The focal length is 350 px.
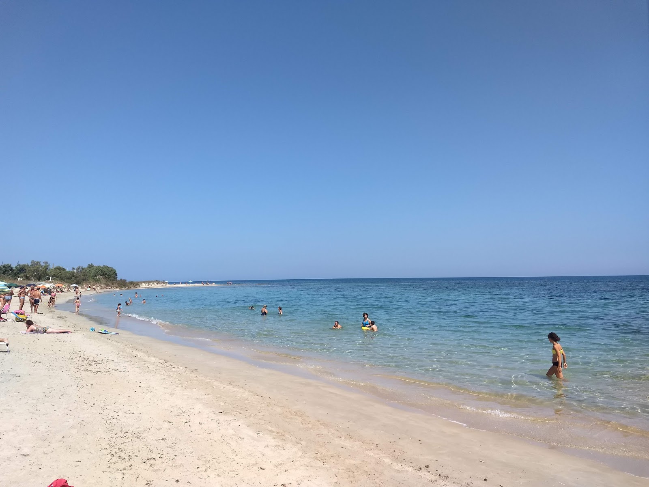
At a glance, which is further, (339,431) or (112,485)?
(339,431)

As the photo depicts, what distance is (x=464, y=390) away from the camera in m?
9.13

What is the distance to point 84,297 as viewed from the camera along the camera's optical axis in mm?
51906

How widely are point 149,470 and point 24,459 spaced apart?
63.4 inches

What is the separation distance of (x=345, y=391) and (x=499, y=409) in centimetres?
353

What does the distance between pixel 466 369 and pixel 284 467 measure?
8.05 m

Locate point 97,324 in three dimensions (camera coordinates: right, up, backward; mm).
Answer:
(-14214, -5052, -22109)

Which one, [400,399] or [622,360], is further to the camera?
[622,360]

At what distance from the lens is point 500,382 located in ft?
31.9

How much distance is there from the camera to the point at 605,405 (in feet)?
26.2

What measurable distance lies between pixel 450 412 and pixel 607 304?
1287 inches

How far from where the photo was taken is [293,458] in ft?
16.6

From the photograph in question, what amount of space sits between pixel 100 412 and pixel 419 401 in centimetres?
655

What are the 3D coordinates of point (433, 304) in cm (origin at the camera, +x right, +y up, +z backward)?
(1099, -610, -3544)

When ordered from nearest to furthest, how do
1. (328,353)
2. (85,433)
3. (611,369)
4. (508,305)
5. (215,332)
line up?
(85,433) < (611,369) < (328,353) < (215,332) < (508,305)

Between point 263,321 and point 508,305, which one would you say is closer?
point 263,321

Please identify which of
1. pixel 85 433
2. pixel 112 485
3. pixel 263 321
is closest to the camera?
pixel 112 485

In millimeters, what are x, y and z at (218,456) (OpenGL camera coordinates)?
(-1494, -2986, -4945)

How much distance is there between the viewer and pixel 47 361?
9695 mm

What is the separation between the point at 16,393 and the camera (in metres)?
6.85

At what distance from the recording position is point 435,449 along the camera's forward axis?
570 centimetres

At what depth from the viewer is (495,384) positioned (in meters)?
9.55

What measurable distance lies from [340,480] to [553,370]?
8.39 metres
